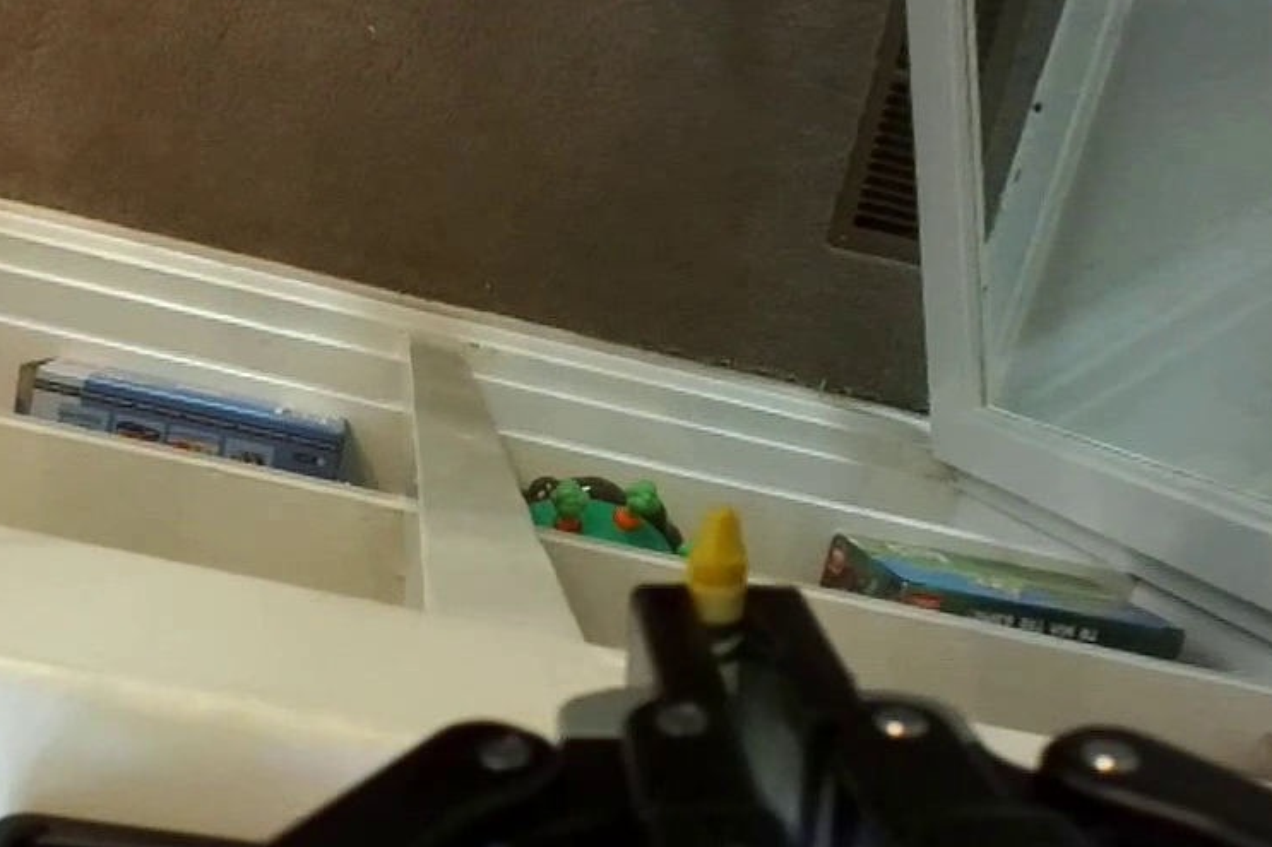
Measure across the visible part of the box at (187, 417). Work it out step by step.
Actual span ≈ 20.3 cm
Edge pixels: (19, 382), (346, 450)
Span in the image = √((346 - 19)² + (450 - 382)²) = 334 px
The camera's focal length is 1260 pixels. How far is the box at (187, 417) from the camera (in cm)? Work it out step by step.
Distance from the camera = focal length × actual span / span in the image = 1260 × 20.3 / 334 = 76.6 cm
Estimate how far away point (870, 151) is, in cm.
120.4
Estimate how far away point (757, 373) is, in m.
1.262
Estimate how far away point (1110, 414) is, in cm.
102.3
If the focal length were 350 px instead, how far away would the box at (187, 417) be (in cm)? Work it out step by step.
Distance from the camera = focal length × actual span / span in the image = 350 × 20.3 / 334 = 21.3 cm
